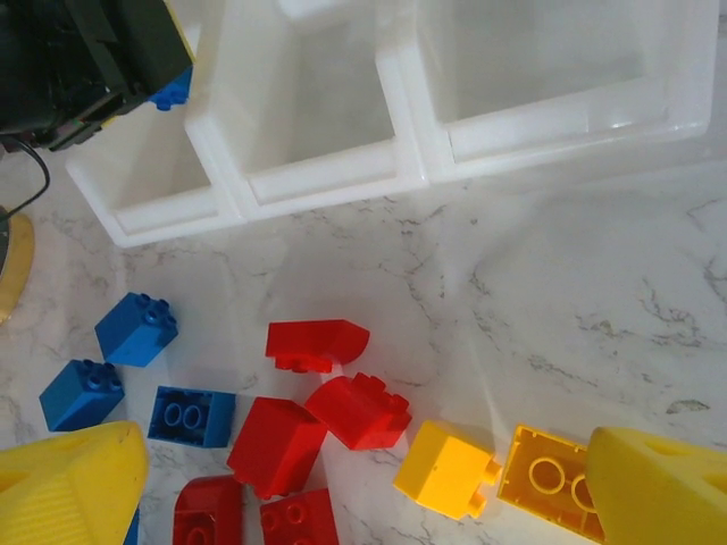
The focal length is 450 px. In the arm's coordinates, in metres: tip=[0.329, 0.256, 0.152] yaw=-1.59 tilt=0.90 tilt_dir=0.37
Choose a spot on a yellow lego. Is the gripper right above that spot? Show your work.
Yellow lego: pixel (445, 468)
Spot straight below the gripper: (487, 452)
Error right in the picture ≈ -0.016 m
Error up in the picture ≈ -0.006 m
Picture right, in the arm's axes = (cos(yaw), sin(yaw)) = (cos(-1.59), sin(-1.59)) = (-0.019, -1.000)
Picture up, in the arm's axes = (-sin(yaw), cos(yaw)) = (1.000, -0.019)
Move = error right × picture right + error up × picture up = -0.016 × (-0.019, -1.000) + (-0.006) × (1.000, -0.019) = (-0.006, 0.016) m
New position = tip + move = (0.329, 0.256) + (-0.006, 0.016) = (0.323, 0.272) m
Distance to move = √((-0.006)² + 0.016²) = 0.017 m
Lined up (within 0.02 m)? 0.017 < 0.02, so yes
